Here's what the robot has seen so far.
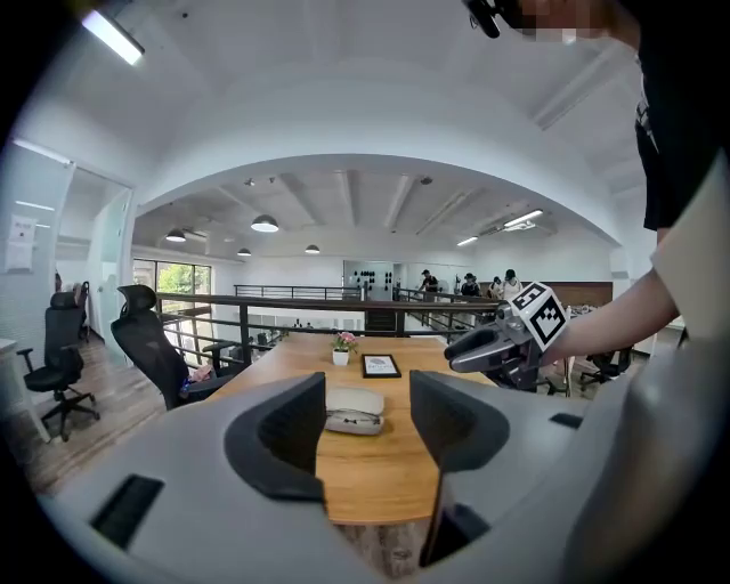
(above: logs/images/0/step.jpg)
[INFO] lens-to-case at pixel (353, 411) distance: 0.4m
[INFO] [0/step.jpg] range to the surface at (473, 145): 1.2m
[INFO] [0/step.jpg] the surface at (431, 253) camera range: 6.0m
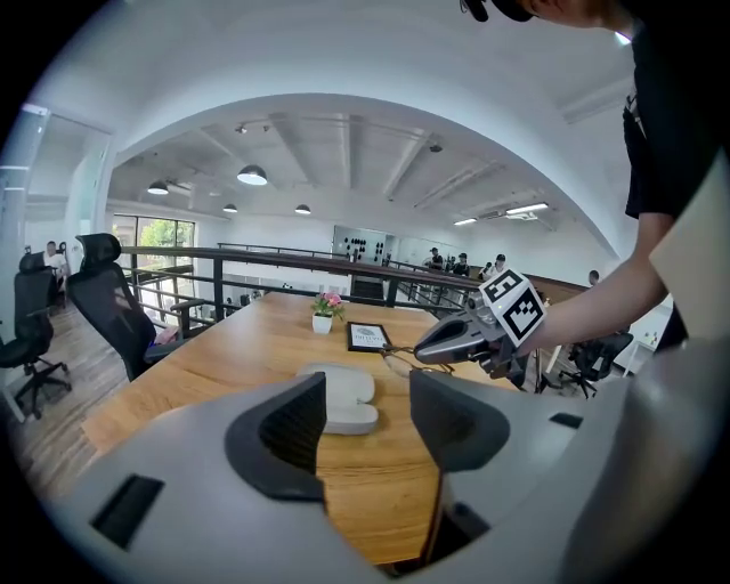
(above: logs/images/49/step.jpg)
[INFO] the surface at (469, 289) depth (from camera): 1.2m
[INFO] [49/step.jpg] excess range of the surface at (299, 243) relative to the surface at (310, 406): 5.5m
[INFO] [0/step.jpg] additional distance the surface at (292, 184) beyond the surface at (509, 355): 3.4m
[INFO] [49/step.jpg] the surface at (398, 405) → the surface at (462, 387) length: 0.3m
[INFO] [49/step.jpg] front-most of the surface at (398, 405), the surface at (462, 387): The surface at (462, 387)
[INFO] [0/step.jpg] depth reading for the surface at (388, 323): 5.8m
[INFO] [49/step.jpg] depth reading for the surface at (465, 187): 4.0m
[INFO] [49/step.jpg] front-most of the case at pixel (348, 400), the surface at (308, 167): The case at pixel (348, 400)
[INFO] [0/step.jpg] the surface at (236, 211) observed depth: 4.4m
